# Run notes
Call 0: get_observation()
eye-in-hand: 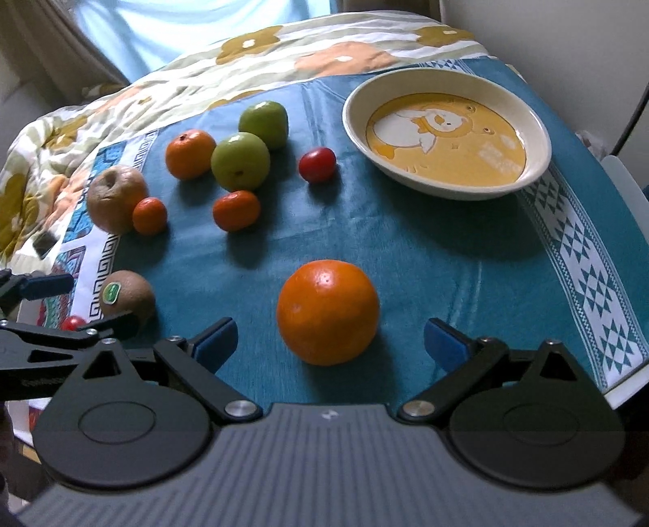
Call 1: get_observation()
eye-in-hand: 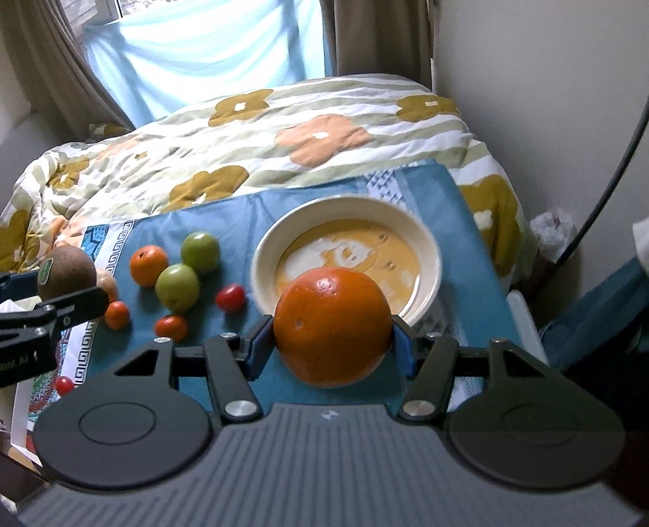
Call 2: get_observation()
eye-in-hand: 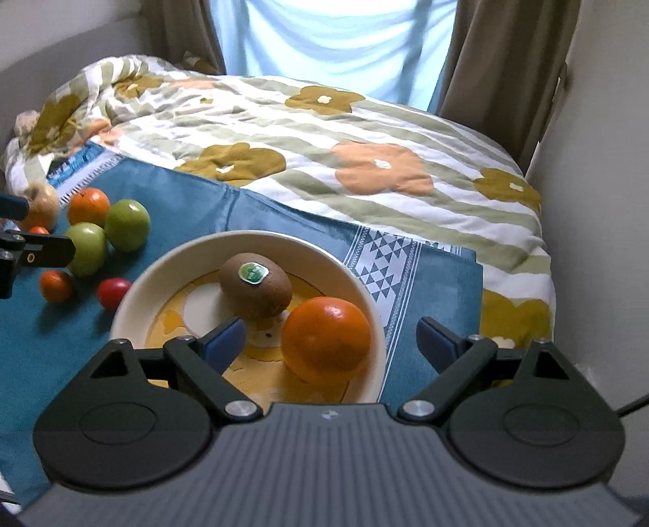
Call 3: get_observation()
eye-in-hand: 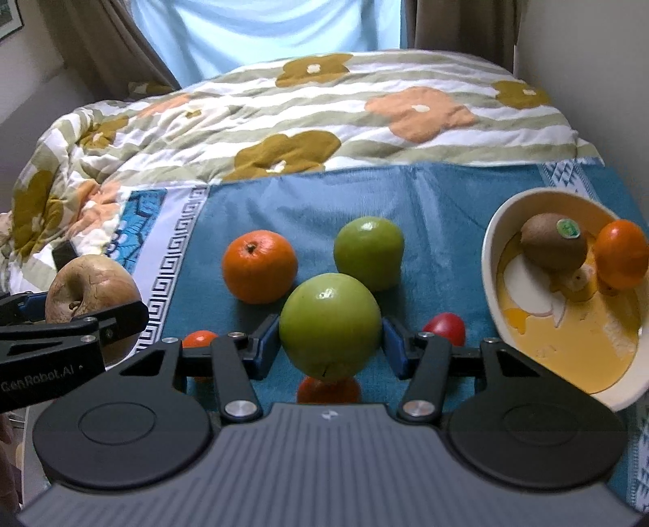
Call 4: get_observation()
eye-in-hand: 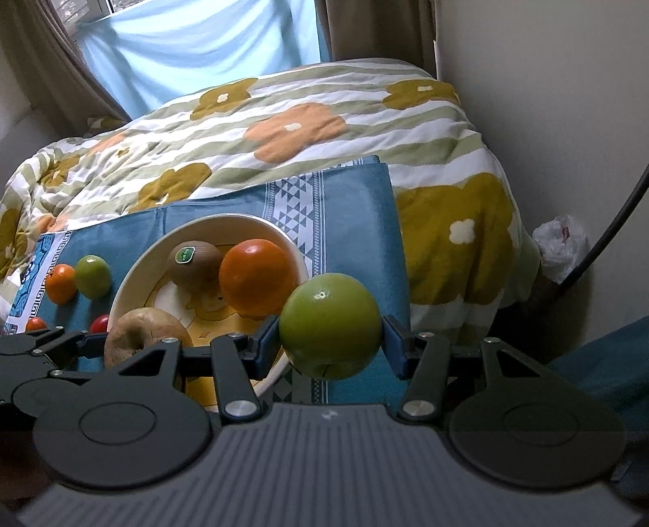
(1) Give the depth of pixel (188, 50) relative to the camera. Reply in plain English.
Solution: I'd estimate 1176 mm.
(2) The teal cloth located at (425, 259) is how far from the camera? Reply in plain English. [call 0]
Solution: Approximately 207 mm.
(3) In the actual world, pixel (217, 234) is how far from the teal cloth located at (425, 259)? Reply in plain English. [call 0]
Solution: Somewhere around 170 mm.
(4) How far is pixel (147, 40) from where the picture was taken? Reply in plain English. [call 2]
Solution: Close to 1193 mm.
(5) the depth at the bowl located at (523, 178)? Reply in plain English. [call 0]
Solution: 206 mm, roughly.
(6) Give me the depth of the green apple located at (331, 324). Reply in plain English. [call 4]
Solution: About 114 mm.
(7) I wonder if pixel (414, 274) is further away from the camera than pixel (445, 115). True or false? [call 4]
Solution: false
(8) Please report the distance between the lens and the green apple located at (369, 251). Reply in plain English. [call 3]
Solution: The depth is 199 mm.
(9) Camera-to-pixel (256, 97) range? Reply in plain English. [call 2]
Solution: Its depth is about 1040 mm.
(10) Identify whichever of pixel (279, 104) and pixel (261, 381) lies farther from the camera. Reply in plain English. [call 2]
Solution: Pixel (279, 104), by depth.
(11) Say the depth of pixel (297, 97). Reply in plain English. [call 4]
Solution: Depth: 898 mm.
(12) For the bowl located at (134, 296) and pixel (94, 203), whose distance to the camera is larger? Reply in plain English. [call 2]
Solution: Pixel (94, 203) sits farther back.
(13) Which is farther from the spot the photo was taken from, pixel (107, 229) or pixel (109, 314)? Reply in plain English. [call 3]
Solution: Pixel (107, 229) is further away.
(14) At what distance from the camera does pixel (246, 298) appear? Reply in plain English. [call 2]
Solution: Maybe 211 mm.
